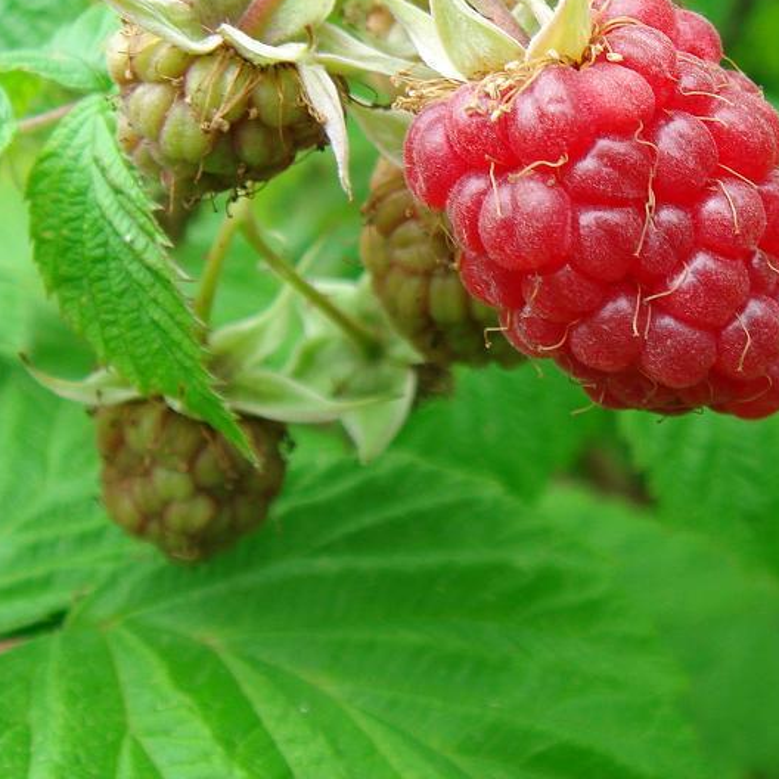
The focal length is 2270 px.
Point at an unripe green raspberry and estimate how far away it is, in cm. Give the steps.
Location: (205, 115)
Opposite edges: (108, 71), (320, 143)
Size in the image = √((320 - 108)² + (143 - 71)²) = 224 px
Actual size ≈ 1.2 cm
Distance = focal length · actual size / size in the image = 2270 · 1.2 / 224 = 12.2 cm
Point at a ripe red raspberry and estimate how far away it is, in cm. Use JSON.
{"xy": [633, 217], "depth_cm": 11.2}
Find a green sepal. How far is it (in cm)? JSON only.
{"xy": [449, 9], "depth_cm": 11.6}
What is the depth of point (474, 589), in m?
0.14
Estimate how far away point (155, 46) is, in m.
0.12
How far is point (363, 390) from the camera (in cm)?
13.6
